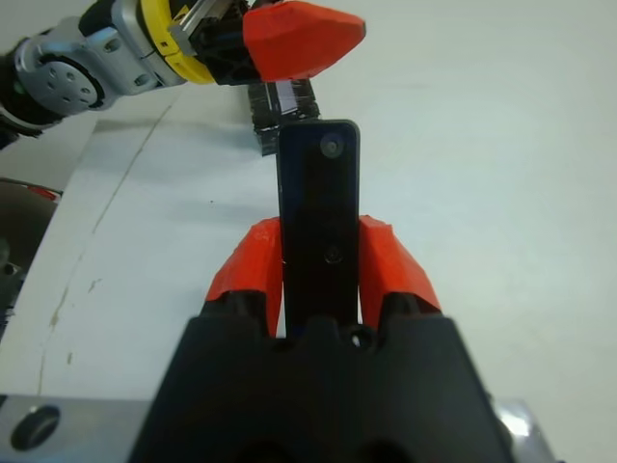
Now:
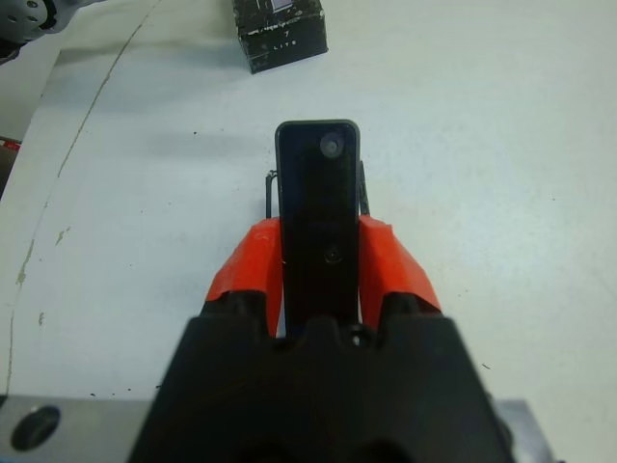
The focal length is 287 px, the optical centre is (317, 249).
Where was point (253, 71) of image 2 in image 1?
[263, 154]
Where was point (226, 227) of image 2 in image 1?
hidden
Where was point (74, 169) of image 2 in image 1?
[107, 227]
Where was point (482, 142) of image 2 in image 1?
[443, 223]
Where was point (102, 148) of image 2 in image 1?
[133, 210]
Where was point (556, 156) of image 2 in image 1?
[501, 237]
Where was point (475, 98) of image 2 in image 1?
[439, 187]
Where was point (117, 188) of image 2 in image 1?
[144, 246]
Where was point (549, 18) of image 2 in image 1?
[501, 121]
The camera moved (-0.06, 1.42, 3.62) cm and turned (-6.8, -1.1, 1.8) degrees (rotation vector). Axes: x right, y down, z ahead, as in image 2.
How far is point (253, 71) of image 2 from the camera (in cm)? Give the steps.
Same point in image 1: (263, 154)
Lens distortion: small
With the camera's turn undone = (263, 154) rotated by (6.8, 1.1, -1.8) degrees = (263, 117)
Shift in y = 117 - 71 = 46 px
Pixels from centre = 117 - 249 = -132 px
Depth = (focal length × move down - pixels from centre × move ahead) / shift = (287 × 1.42 - (-132) × 3.62) / 46 = (407.54 - (-477.84)) / 46 = 885.38 / 46 = 19.2 cm
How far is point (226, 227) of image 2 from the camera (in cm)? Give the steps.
Same point in image 1: hidden, so can't triangulate
Depth ≈ 15.9 cm
